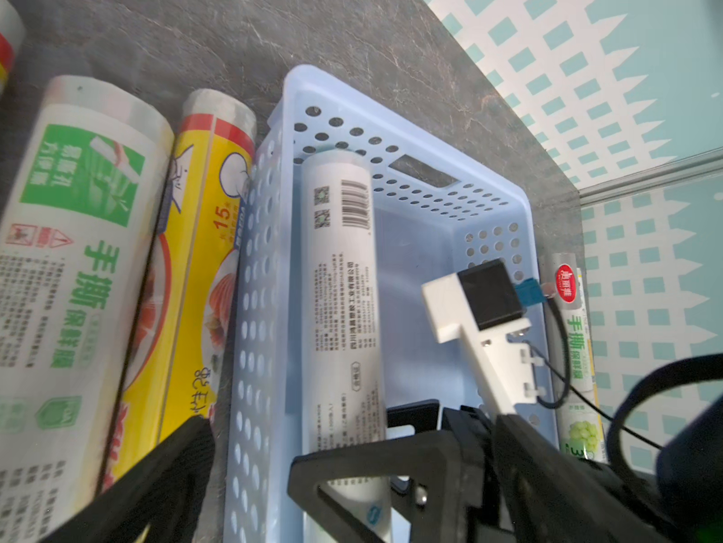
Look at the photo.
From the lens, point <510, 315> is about 6.3 in away.
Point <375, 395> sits 6.3 in from the camera.
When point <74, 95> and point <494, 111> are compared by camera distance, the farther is point <494, 111>.
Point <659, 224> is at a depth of 25.9 in.
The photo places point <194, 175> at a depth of 5.8 in.
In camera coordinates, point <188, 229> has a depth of 5.6 in.
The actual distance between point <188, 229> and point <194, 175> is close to 1.0 in.
